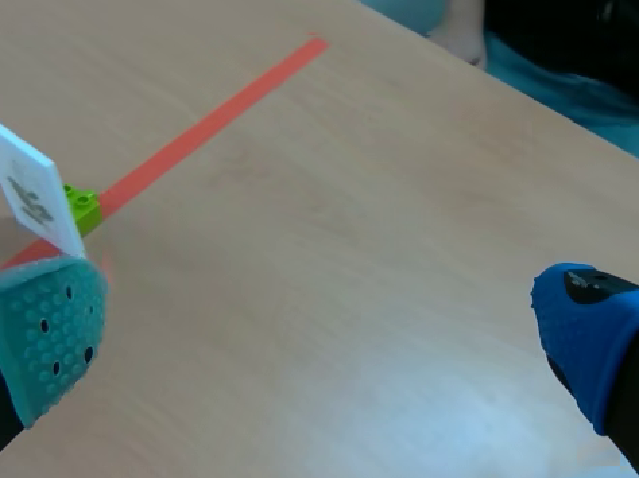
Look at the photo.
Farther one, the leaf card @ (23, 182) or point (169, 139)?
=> I'd go with point (169, 139).
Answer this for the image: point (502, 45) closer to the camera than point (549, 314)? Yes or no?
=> No.
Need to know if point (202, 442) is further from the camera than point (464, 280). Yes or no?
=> No.
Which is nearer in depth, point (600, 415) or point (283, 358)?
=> Going with point (600, 415).
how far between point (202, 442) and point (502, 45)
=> Roughly 76.7 centimeters.
